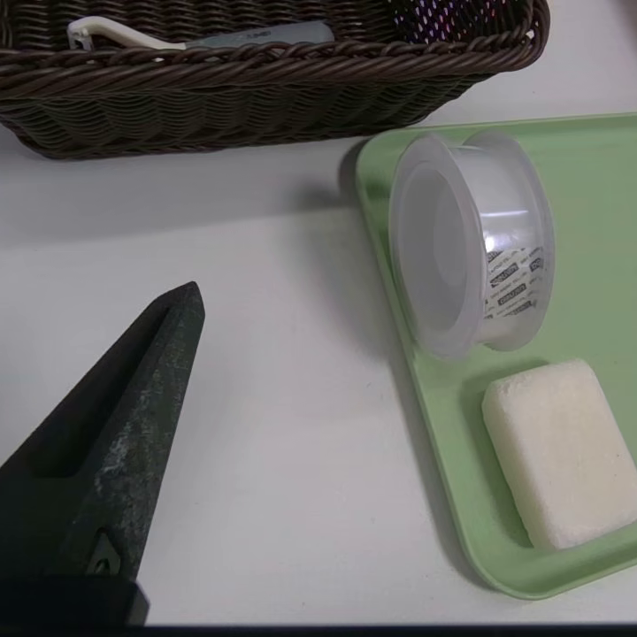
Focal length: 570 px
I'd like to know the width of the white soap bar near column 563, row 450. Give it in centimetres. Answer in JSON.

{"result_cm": 6.3}

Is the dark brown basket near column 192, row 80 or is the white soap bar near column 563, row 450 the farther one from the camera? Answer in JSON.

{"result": "white soap bar"}

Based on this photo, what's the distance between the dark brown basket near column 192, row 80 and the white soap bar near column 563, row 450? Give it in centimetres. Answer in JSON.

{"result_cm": 23.5}

